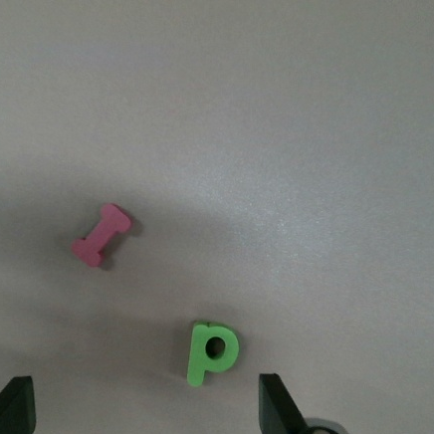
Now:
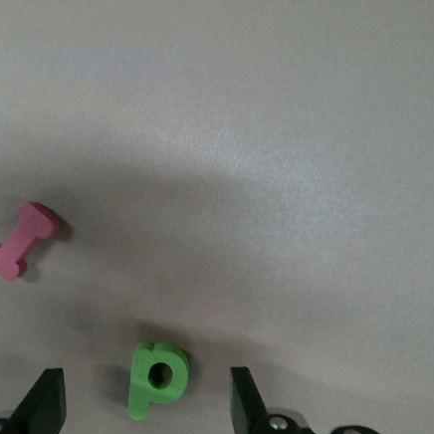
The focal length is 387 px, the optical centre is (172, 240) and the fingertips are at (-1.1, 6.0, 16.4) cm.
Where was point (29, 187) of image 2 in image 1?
[106, 191]
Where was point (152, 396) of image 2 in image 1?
[208, 366]
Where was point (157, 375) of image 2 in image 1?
[212, 346]
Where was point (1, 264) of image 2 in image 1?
[86, 253]
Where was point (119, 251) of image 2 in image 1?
[183, 245]
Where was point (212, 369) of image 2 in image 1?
[258, 345]
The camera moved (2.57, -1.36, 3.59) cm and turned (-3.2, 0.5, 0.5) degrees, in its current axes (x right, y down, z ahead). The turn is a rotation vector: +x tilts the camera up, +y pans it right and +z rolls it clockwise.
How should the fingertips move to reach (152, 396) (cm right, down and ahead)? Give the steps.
In image 1: (208, 366)
Lens distortion: small
With the camera's turn undone = (208, 366) rotated by (3.2, -0.5, -0.5) degrees = (205, 342)
Shift in y = 342 - 396 = -54 px
Pixels from centre = 342 - 240 = 102 px
Depth = (focal length × move down - pixels from centre × move ahead) / shift = (387 × (-1.36) - 102 × 3.59) / (-54) = (-526.32 - 366.18) / (-54) = -892.5 / (-54) = 16.5 cm
Right of the camera = (x - centre x) × depth / focal length = (152 - 172) × 16.5 / 387 = -0.9 cm
Down from the camera = (y - centre y) × depth / focal length = (396 - 240) × 16.5 / 387 = 6.7 cm
From the fingertips = (right, down, depth) - fingertips = (-0.9, 6.7, 16.5) - (-1.1, 6.0, 16.4) = (0.2, 0.7, 0.1) cm
Between the fingers? yes
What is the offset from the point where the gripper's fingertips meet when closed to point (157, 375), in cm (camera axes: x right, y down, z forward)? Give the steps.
In image 1: (212, 346)
Lens distortion: small
With the camera's turn undone = (212, 346) rotated by (3.2, -0.5, -0.5) degrees = (209, 323)
Shift in x = 209 - 157 = 52 px
Pixels from centre = 209 - 172 = 37 px
Depth = (focal length × move right - pixels from centre × move ahead) / shift = (387 × 2.57 - 37 × 3.59) / 52 = (994.59 - 132.83) / 52 = 861.76 / 52 = 16.6 cm
Right of the camera = (x - centre x) × depth / focal length = (157 - 172) × 16.6 / 387 = -0.6 cm
Down from the camera = (y - centre y) × depth / focal length = (375 - 240) × 16.6 / 387 = 5.8 cm
From the fingertips = (right, down, depth) - fingertips = (-0.6, 5.8, 16.6) - (-1.1, 6.0, 16.4) = (0.5, -0.2, 0.2) cm
Between the fingers? yes
